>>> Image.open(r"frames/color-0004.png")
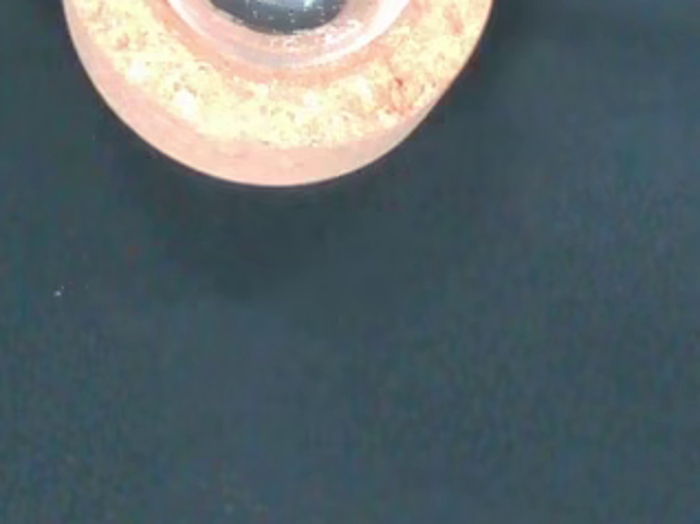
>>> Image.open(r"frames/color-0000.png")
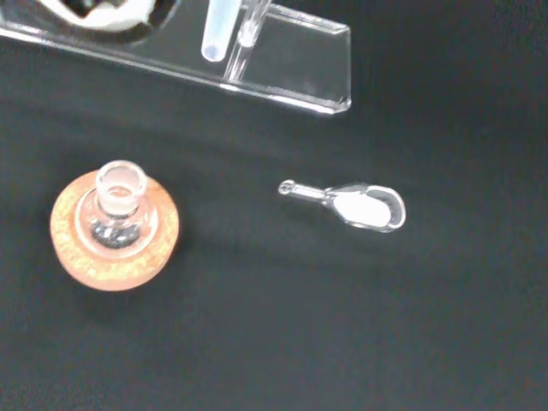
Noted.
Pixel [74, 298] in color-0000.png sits 34.5 centimeters from the camera.
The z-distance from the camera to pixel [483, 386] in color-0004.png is 26.3 centimeters.
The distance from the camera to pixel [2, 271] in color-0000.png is 33.8 centimeters.
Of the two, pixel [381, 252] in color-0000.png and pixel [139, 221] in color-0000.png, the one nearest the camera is pixel [139, 221] in color-0000.png.
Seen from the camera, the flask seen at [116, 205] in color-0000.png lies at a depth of 30.2 centimeters.
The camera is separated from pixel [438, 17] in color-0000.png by 55.5 centimeters.
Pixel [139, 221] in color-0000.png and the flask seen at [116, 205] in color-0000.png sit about 3.8 centimeters from each other.
